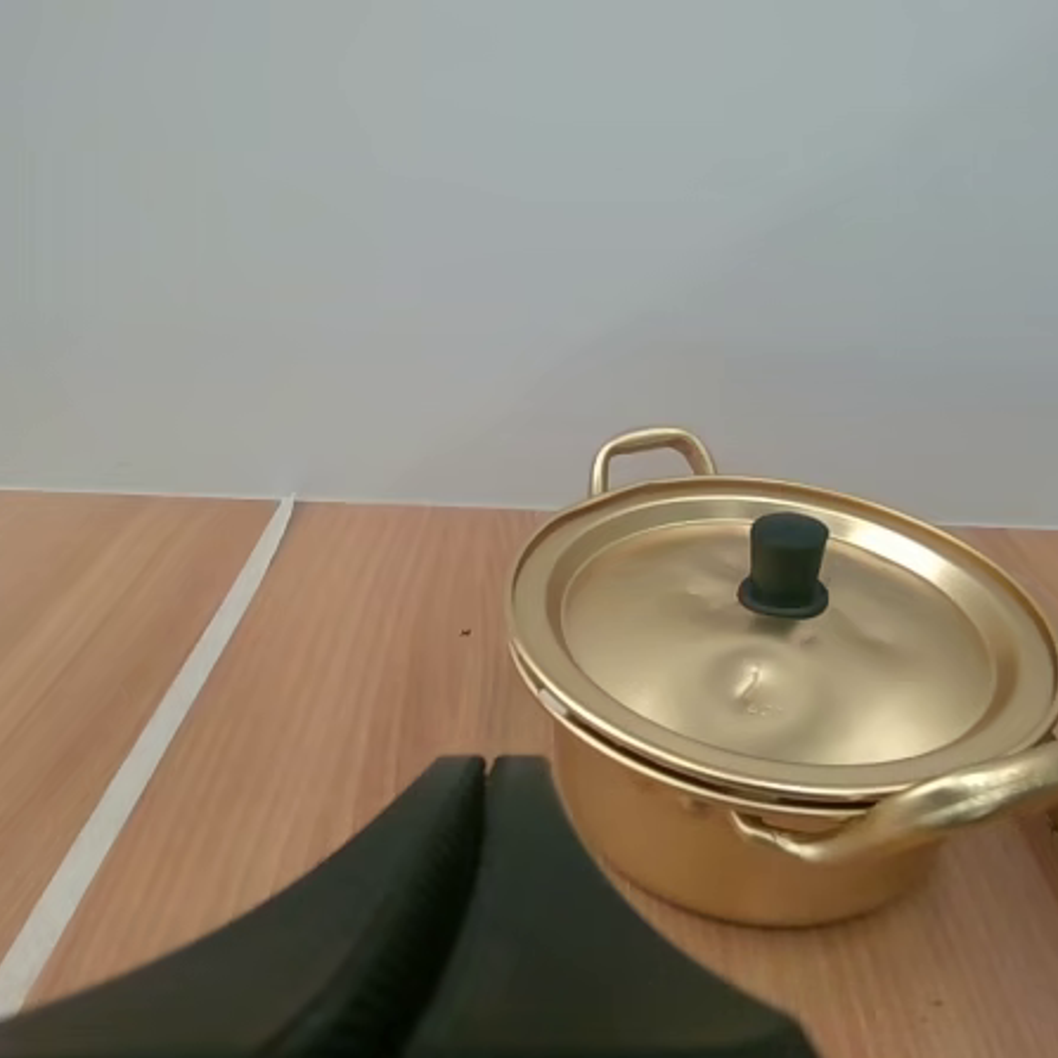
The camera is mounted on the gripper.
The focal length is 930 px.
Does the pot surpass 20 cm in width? Nope
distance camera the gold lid About 26.4 cm
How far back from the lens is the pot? About 25.5 cm
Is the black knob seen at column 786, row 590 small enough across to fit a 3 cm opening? Yep
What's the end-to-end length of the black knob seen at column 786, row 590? About 3.1 cm
